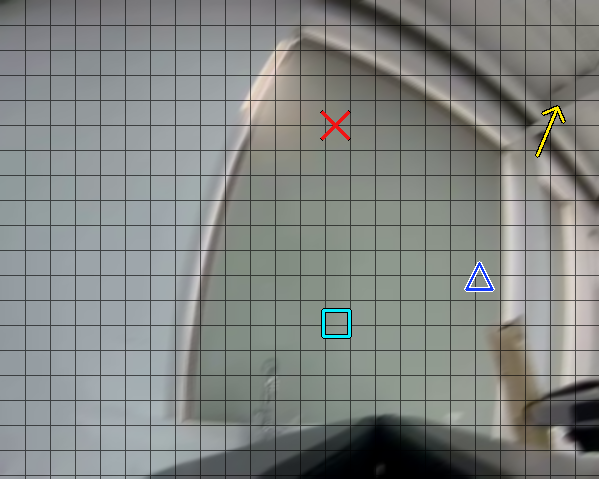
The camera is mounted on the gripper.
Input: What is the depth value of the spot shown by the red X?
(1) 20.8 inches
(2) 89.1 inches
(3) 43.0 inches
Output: 3
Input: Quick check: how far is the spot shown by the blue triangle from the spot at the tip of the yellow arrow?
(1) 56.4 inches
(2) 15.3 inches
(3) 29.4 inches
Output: 1
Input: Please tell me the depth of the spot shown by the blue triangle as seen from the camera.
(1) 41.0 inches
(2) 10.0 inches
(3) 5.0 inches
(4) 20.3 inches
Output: 1
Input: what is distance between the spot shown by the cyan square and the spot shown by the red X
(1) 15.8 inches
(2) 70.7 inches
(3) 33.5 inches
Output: 3
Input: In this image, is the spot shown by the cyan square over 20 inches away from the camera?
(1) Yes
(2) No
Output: 1
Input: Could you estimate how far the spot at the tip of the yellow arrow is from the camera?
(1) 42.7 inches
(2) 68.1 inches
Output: 1
